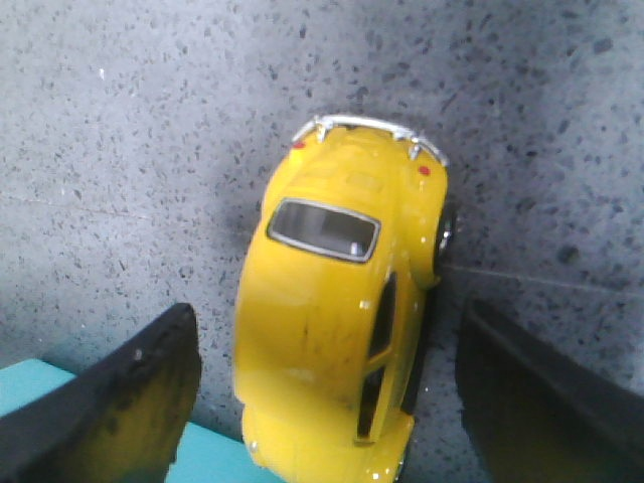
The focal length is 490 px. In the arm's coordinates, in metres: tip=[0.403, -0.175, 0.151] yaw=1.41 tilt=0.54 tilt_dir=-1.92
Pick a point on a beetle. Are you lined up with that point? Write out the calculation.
Beetle: pixel (322, 303)
Going straight down, the gripper lands at: (321, 362)
Error right in the image ≈ 0.003 m
Error up in the image ≈ 0.019 m
Image right, in the arm's axes = (cos(yaw), sin(yaw)) = (cos(1.41), sin(1.41)) = (0.160, 0.987)
Image up, in the arm's axes = (-sin(yaw), cos(yaw)) = (-0.987, 0.160)
Move = error right × image right + error up × image up = 0.003 × (0.160, 0.987) + 0.019 × (-0.987, 0.160) = (-0.018, 0.006) m
Target = tip + move = (0.403, -0.175) + (-0.018, 0.006) = (0.385, -0.169) m
Length of the move = √((-0.018)² + 0.006²) = 0.019 m
Lined up (within 0.02 m)? 0.019 < 0.02, so yes
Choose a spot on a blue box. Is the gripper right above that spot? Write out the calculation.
Blue box: pixel (206, 458)
Going straight down, the gripper lands at: (321, 362)
Error right in the image ≈ -0.047 m
Error up in the image ≈ -0.057 m
Image right, in the arm's axes = (cos(yaw), sin(yaw)) = (cos(1.41), sin(1.41)) = (0.160, 0.987)
Image up, in the arm's axes = (-sin(yaw), cos(yaw)) = (-0.987, 0.160)
Move = error right × image right + error up × image up = -0.047 × (0.160, 0.987) + (-0.057) × (-0.987, 0.160) = (0.049, -0.056) m
Target = tip + move = (0.403, -0.175) + (0.049, -0.056) = (0.452, -0.231) m
Length of the move = √(0.049² + (-0.056)²) = 0.074 m
Lined up (within 0.02 m)? 0.074 ≥ 0.02, so no
